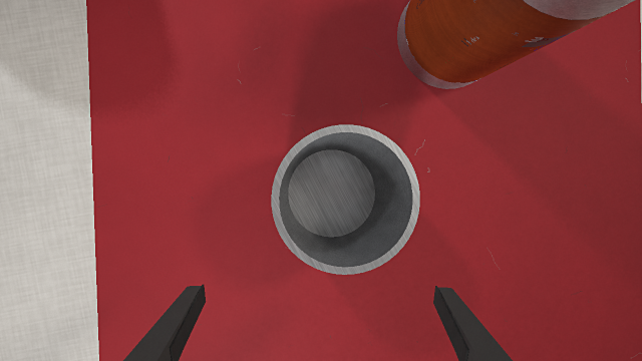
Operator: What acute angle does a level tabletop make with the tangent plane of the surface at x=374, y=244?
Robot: Approx. 88 deg
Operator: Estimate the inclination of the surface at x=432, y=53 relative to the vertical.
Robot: Approx. 0 deg
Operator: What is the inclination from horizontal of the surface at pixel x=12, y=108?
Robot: Approx. 0 deg
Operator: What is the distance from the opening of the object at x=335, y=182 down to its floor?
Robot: Approx. 5.9 cm
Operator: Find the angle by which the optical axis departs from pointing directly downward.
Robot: Approx. 5 deg
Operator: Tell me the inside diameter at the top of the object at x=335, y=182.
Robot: Approx. 6.0 cm
